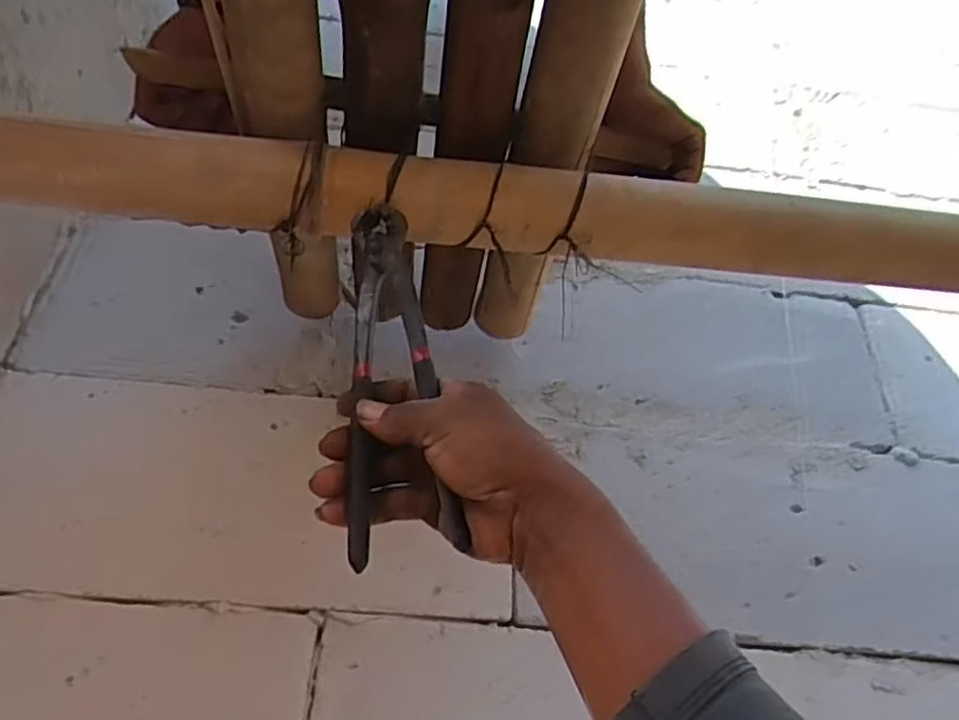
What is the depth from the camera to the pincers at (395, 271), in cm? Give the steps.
Edges: (390, 206), (459, 552)
Real span across the view ≈ 20.9 cm
Apparent span = sqrt((459 - 390)^2 + (552 - 206)^2) = 353 px
Focal length ≈ 700 px
Depth = focal length * real span / apparent span = 700 * 20.9 / 353 = 41.4 cm
